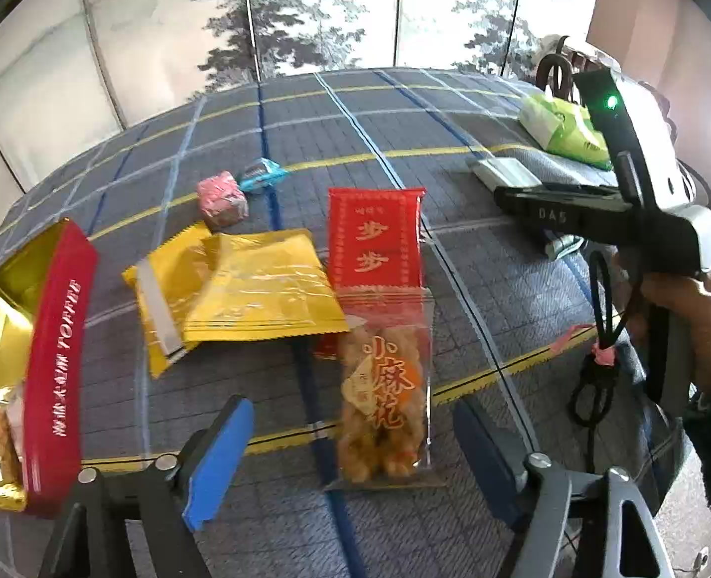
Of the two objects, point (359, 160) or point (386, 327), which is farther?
point (359, 160)

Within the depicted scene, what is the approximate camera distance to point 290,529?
0.104 m

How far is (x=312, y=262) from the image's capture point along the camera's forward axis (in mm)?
160

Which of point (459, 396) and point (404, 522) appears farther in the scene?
point (459, 396)

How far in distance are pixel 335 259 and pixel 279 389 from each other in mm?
76

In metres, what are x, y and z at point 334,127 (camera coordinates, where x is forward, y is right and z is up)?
(0.309, -0.023, 0.181)

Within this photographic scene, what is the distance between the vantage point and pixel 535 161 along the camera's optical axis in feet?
0.945

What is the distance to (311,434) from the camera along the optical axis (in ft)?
0.439

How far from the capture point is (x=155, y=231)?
220 mm

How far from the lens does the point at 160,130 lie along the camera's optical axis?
0.362 meters

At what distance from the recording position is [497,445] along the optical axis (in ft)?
0.235

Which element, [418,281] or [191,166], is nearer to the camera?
[418,281]

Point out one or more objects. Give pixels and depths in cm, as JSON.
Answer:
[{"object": "red header", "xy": [375, 242], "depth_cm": 17.0}, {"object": "blue candy", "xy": [262, 174], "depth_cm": 22.0}, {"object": "pink candy", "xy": [222, 205], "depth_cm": 20.2}]

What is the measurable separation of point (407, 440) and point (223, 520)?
0.319 feet

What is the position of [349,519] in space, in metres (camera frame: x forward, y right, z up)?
(0.108, -0.003, -0.102)

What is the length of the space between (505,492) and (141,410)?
18.2 cm

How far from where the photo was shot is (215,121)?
0.346 m

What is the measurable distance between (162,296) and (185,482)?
128 millimetres
